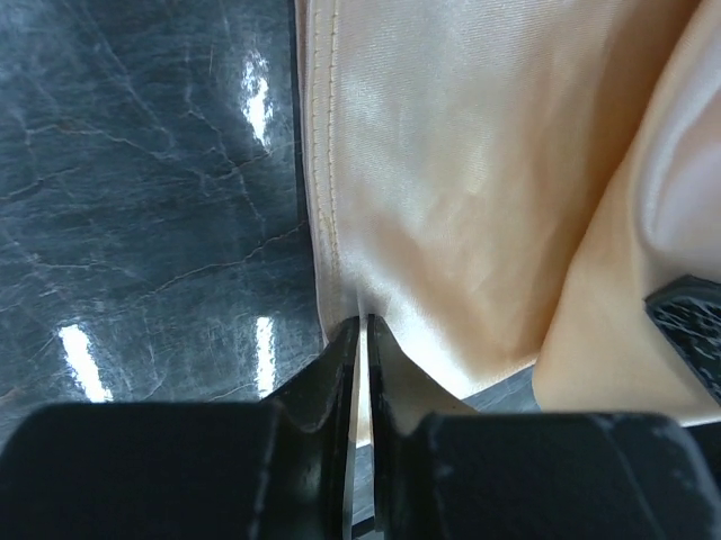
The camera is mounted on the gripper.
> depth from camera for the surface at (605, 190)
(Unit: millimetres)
168 millimetres
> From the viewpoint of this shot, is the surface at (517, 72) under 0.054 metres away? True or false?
false
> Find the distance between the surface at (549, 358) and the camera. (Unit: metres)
0.205 metres
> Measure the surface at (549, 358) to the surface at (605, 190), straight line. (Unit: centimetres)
8.1 centimetres
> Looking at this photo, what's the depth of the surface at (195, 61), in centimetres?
8.3 centimetres
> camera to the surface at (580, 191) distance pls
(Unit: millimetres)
164 millimetres
